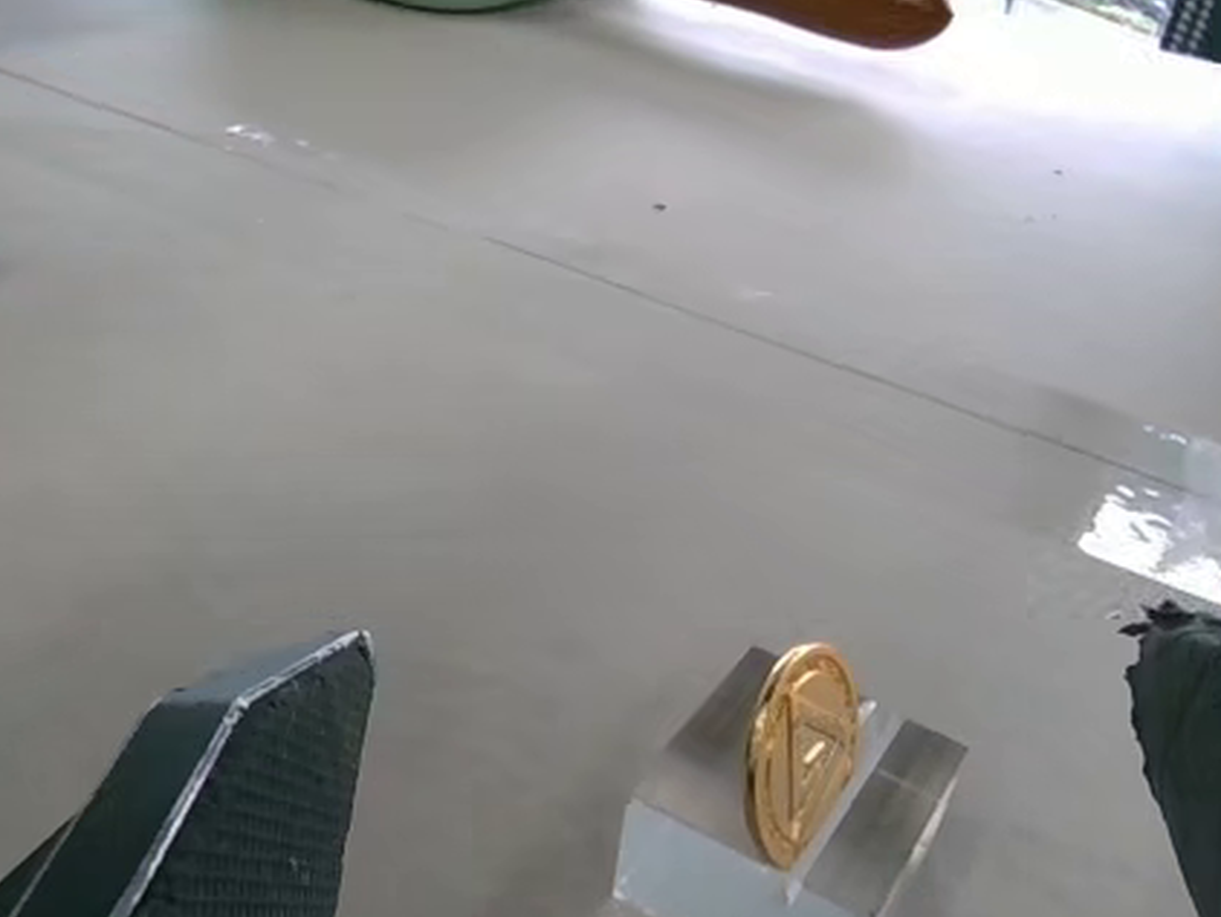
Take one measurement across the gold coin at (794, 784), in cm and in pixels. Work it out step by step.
Physical size: about 2.6 cm
Endpoints: (772, 863), (834, 649)
Size in pixels = sqrt((834 - 772)^2 + (863 - 649)^2) = 223 px
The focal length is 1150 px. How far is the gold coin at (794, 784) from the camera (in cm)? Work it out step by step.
Depth = focal length * physical size / size in pixels = 1150 * 2.6 / 223 = 13.4 cm
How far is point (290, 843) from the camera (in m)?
0.084
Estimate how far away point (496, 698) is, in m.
0.172
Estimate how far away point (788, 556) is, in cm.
21.0
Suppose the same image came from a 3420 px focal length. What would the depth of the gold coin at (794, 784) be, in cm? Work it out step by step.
Depth = focal length * physical size / size in pixels = 3420 * 2.6 / 223 = 39.9 cm
